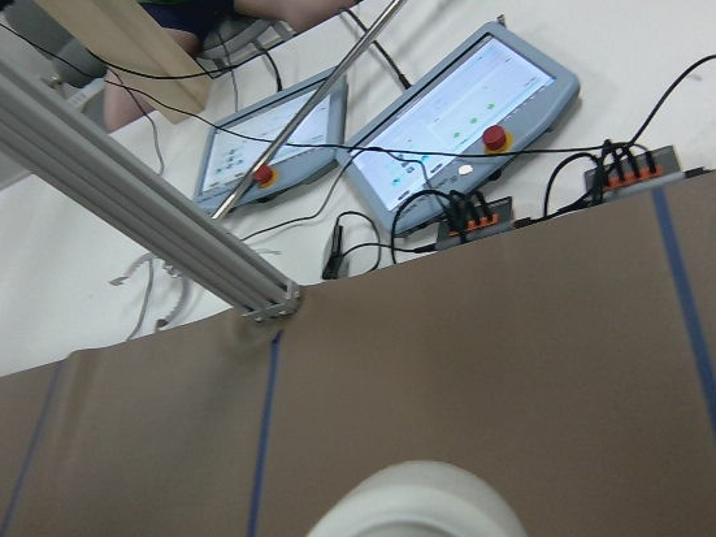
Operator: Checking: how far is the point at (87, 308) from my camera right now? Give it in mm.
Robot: Approximately 1107 millimeters.
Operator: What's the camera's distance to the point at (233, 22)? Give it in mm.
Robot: Approximately 1457 millimeters.
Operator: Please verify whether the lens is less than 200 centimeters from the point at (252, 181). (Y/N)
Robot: Y
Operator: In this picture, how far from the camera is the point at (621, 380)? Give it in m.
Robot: Roughly 0.456 meters.
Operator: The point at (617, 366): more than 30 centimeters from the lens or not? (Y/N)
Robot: Y
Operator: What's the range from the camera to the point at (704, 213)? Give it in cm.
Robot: The camera is 48.3 centimeters from the point at (704, 213).
